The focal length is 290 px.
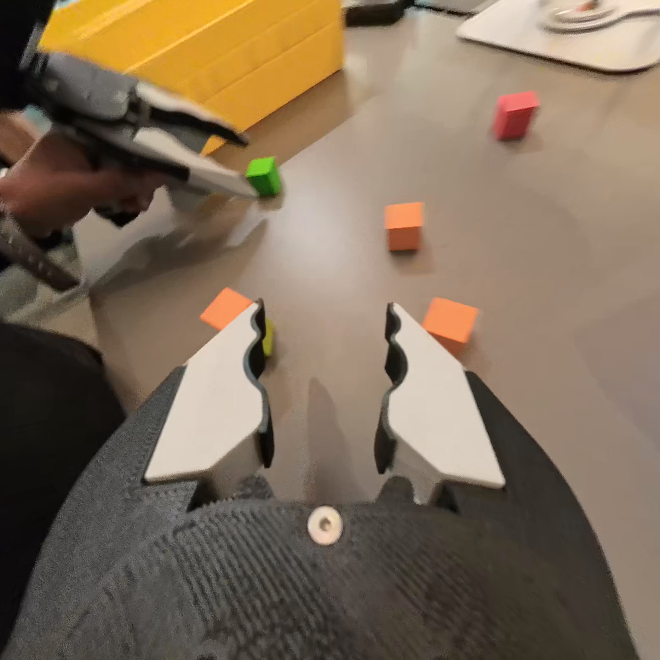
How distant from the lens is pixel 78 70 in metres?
0.210

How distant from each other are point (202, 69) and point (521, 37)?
1.194 feet

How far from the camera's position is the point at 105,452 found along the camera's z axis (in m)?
0.065

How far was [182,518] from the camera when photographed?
0.051 meters

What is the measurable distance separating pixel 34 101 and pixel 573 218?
0.389 m

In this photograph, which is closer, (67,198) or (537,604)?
(537,604)

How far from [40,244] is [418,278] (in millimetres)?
339

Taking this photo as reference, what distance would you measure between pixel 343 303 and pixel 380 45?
1.396 feet

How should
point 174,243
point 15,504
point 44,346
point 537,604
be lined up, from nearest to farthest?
point 537,604
point 15,504
point 44,346
point 174,243

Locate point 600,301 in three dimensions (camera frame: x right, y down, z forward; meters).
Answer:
(0.174, -0.018, 0.185)

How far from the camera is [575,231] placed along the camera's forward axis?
8.31 inches

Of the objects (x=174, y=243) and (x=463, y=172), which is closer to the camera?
(x=463, y=172)

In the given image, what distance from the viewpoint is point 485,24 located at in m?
0.362

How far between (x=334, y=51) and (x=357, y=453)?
0.481 m

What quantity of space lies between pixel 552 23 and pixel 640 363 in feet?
1.326

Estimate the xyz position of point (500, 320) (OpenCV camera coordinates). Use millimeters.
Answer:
(115, -6, 193)

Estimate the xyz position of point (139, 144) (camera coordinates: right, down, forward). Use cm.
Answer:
(-14.3, -13.9, 21.2)

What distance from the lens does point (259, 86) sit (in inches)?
13.64

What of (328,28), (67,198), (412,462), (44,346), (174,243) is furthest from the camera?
(328,28)

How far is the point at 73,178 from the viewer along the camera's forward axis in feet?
0.744

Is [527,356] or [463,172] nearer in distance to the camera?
[527,356]

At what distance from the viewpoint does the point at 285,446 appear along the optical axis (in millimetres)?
185

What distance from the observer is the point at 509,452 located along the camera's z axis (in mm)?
67
